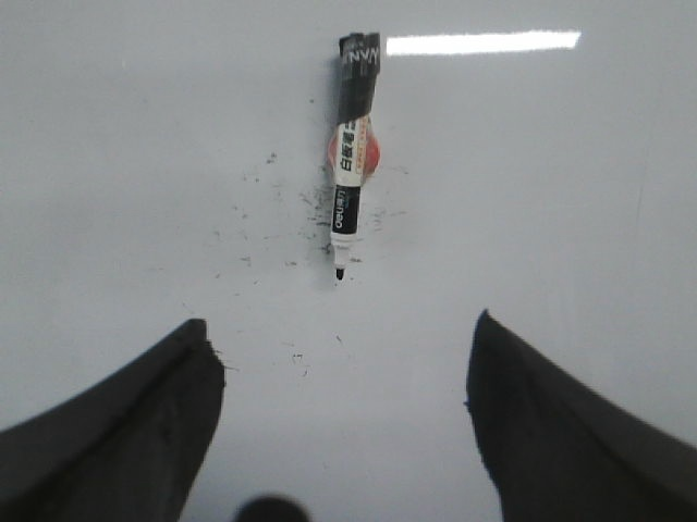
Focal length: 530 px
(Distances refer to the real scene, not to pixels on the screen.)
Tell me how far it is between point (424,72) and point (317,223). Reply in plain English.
A straight line from point (424,72) to point (317,223) would be 10.7cm long.

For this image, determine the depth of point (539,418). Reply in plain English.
Seen from the camera, point (539,418) lies at a depth of 8.8cm.

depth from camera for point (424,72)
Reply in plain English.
Point (424,72) has a depth from the camera of 30.0cm.

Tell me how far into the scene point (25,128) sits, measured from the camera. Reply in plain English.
Point (25,128) has a depth from the camera of 30.9cm.

